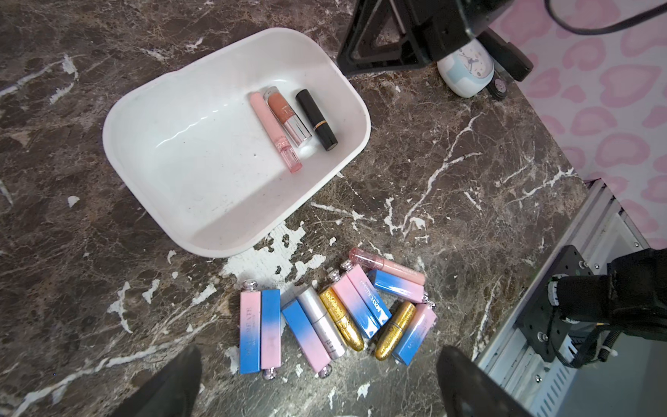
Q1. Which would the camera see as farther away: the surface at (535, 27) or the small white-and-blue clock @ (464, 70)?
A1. That would be the surface at (535, 27).

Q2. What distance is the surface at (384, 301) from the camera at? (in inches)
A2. The depth is 12.8 in.

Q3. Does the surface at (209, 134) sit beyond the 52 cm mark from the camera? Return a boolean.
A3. False

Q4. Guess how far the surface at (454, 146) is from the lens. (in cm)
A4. 44.4 cm or so.

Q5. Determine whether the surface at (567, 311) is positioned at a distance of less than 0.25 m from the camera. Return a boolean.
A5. False

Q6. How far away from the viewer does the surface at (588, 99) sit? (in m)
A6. Its depth is about 0.544 m.

